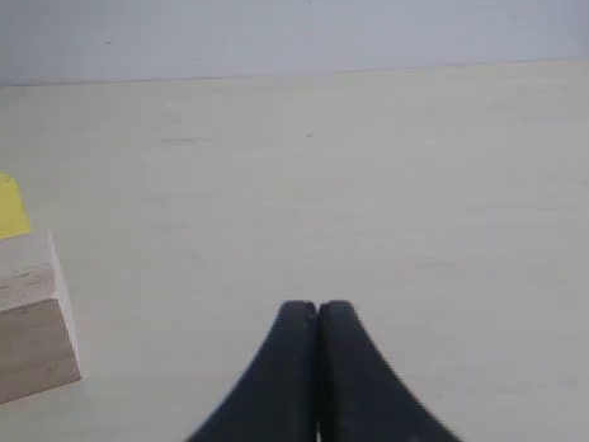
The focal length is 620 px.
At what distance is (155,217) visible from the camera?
1.496 ft

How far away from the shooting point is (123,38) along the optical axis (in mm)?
632

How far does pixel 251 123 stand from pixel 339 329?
1.580 feet

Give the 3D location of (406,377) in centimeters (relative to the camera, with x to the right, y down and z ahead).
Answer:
(6.0, 8.2, 33.8)

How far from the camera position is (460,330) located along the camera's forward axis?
1.193ft

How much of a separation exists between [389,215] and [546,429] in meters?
0.18

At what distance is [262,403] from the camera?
8.3 cm

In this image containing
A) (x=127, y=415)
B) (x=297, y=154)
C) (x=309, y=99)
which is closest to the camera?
(x=127, y=415)

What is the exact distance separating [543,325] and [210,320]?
0.19 meters

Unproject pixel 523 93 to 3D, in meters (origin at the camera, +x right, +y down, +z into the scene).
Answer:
(0.231, -0.129, 0.621)

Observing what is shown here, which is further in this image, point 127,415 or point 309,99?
point 309,99

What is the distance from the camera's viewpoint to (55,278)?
1.061ft

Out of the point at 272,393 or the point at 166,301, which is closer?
the point at 272,393

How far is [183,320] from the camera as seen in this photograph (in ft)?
1.23

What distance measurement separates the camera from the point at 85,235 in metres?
0.44

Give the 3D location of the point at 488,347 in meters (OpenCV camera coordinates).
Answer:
(0.108, 0.070, 0.354)

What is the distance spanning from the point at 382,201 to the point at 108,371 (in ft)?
0.74

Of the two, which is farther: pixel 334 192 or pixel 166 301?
pixel 334 192

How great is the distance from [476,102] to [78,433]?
18.10 inches

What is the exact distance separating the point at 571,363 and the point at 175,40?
47.8cm

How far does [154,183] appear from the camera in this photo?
19.39 inches

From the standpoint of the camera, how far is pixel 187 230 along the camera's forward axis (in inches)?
17.45

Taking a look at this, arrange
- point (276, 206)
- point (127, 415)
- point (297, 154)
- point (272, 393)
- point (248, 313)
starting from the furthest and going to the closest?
point (297, 154)
point (276, 206)
point (248, 313)
point (127, 415)
point (272, 393)
